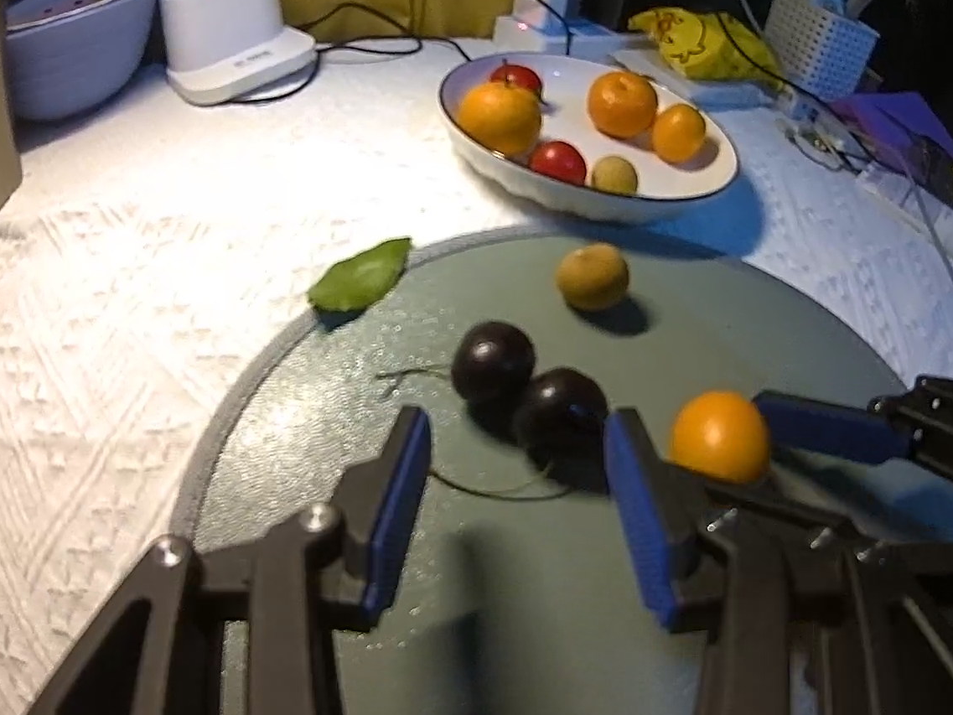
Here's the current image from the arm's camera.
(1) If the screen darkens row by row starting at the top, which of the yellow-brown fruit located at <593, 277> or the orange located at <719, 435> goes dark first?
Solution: the yellow-brown fruit
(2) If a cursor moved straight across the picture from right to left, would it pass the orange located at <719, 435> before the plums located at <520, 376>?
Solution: yes
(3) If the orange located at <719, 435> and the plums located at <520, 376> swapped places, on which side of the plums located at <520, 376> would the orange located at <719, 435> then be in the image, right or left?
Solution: left
